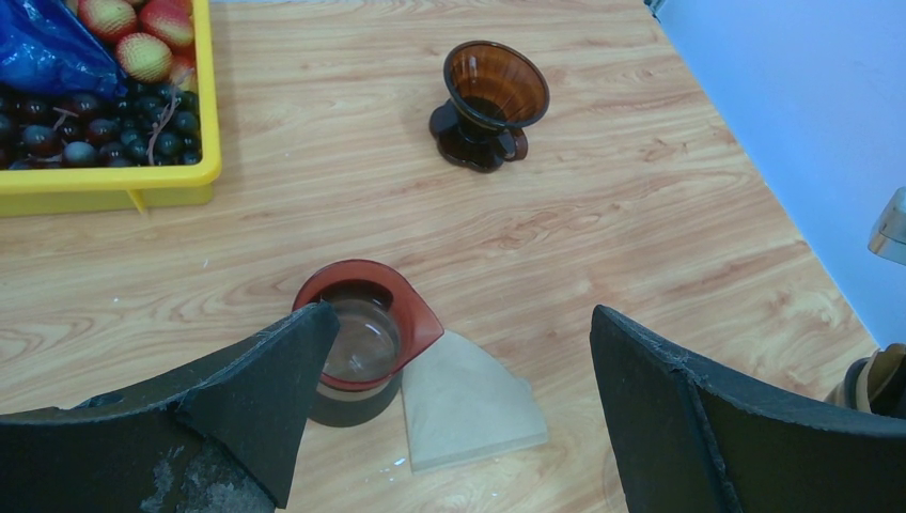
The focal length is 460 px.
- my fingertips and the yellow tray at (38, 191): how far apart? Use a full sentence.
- Right now, the yellow tray is 32.6 cm from the gripper tips.
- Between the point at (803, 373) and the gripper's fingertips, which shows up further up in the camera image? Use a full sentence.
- In the camera image, the gripper's fingertips appear further up.
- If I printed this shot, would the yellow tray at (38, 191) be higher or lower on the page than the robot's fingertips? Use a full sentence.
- In the shot, the yellow tray at (38, 191) appears higher than the robot's fingertips.
